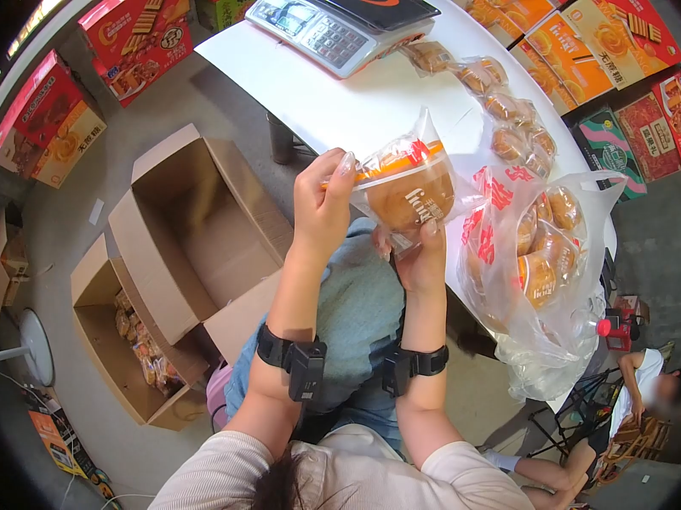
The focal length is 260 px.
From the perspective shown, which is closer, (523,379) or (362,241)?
(362,241)

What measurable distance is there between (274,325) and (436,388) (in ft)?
0.754

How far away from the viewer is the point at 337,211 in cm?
20.7

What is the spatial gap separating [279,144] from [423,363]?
0.708 meters

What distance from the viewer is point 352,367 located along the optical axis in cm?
31.1

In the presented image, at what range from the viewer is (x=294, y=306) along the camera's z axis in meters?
0.261

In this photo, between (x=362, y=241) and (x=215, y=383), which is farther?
(x=215, y=383)

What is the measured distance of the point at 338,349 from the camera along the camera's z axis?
0.302 meters

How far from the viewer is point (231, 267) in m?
0.778

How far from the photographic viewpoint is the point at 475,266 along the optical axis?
0.375m

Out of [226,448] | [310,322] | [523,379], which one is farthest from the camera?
[523,379]

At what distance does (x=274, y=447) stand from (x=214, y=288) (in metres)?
0.666

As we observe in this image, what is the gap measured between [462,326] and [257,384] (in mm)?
886

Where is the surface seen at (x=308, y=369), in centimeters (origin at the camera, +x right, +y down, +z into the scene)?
(-3.1, 10.6, 22.6)

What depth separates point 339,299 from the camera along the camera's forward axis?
302 millimetres

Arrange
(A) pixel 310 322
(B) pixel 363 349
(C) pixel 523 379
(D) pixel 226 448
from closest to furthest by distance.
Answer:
(D) pixel 226 448 < (A) pixel 310 322 < (B) pixel 363 349 < (C) pixel 523 379

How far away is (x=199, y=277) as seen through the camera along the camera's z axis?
0.769m

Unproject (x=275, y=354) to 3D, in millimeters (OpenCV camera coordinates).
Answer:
(-70, 106, 261)

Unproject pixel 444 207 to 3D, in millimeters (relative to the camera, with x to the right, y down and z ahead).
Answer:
(88, -40, 208)

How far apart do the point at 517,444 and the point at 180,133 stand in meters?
2.272

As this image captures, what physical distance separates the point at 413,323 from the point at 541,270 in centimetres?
18.8

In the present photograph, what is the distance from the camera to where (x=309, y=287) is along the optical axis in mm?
262

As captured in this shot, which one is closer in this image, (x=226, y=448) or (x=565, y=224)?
(x=226, y=448)
